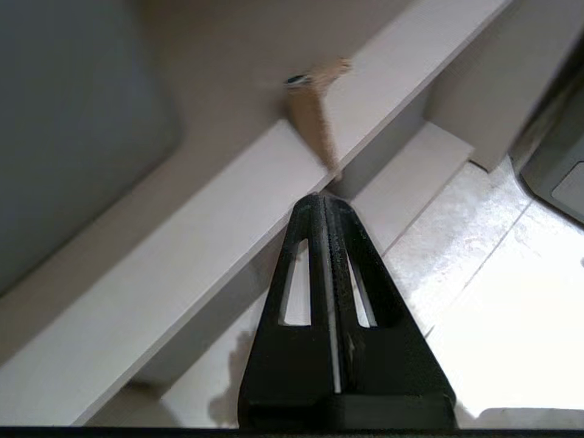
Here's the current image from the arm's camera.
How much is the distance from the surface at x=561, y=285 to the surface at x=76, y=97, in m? About 0.760 m.
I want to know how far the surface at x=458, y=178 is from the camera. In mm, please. About 797 mm.
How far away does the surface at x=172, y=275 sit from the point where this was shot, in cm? About 30.1 cm.
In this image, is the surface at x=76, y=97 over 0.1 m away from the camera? Yes.
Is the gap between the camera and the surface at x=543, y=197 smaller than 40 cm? No.
